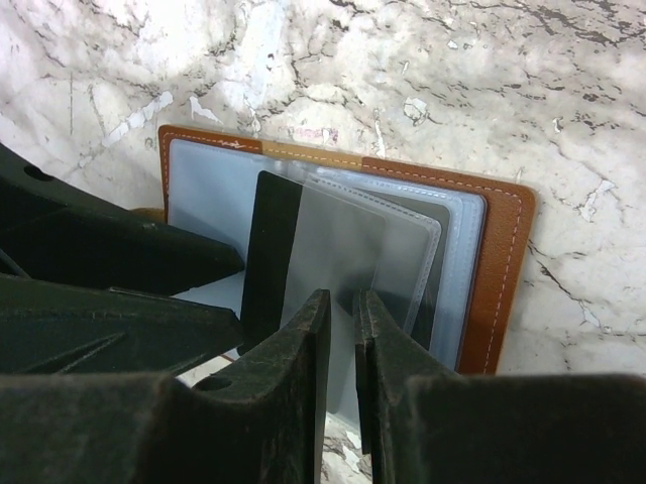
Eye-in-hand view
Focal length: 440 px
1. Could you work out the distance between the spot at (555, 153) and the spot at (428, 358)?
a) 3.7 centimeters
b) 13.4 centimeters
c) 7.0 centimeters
c
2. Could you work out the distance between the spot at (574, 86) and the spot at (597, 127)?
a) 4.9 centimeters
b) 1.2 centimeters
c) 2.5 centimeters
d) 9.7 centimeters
b
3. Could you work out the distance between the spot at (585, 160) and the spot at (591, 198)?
1.0 centimeters
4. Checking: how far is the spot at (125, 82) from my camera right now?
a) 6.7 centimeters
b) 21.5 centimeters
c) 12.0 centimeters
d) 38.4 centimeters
b
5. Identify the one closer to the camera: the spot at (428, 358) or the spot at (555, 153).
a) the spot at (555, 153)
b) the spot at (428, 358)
b
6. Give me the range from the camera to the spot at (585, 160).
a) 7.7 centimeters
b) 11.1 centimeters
b
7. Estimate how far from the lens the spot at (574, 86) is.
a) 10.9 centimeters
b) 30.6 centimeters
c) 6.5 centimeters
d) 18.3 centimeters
a
